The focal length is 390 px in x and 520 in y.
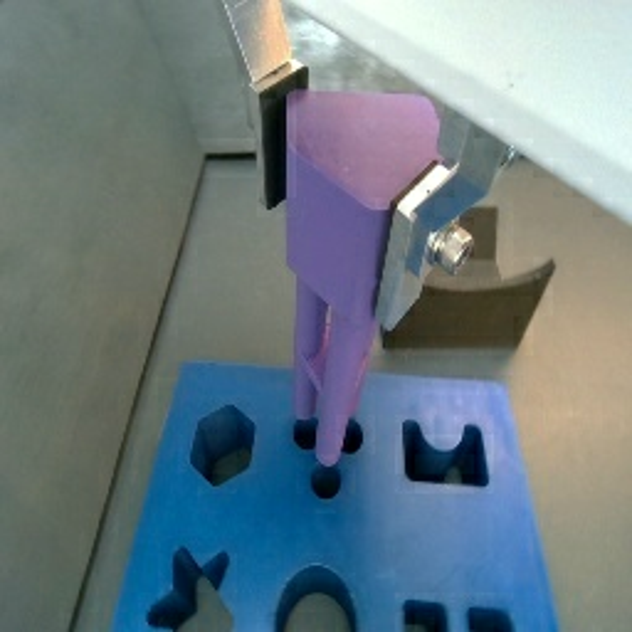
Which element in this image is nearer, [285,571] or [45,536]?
[285,571]

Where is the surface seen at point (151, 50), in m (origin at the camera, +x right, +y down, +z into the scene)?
(-0.193, -0.247, 0.471)

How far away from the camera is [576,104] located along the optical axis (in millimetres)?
64

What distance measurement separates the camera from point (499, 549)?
0.212 metres

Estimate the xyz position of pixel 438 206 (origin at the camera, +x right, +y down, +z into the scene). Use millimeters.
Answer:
(40, -26, 119)

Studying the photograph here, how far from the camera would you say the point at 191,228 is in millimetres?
431

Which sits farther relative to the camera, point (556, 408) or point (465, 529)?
point (556, 408)

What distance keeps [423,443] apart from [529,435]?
0.357 feet

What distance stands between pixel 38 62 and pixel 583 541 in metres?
0.523

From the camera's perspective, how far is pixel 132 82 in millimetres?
427

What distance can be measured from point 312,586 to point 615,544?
20.6 centimetres

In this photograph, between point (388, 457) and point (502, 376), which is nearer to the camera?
point (388, 457)

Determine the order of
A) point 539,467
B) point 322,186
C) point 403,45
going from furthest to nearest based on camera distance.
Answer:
point 539,467, point 322,186, point 403,45

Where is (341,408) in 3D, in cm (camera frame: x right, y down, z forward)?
(1.7, 3.4, 19.7)

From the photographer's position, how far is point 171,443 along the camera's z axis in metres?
0.250

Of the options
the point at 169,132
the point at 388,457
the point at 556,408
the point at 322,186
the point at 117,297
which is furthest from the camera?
the point at 169,132

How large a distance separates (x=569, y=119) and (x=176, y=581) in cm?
23.5

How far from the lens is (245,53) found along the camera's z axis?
128 millimetres

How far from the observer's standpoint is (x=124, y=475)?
0.957 feet

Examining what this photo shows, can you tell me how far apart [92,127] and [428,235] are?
367mm

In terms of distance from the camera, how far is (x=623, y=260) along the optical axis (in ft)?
1.267

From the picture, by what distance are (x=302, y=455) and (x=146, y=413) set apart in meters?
0.150

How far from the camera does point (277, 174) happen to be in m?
0.150
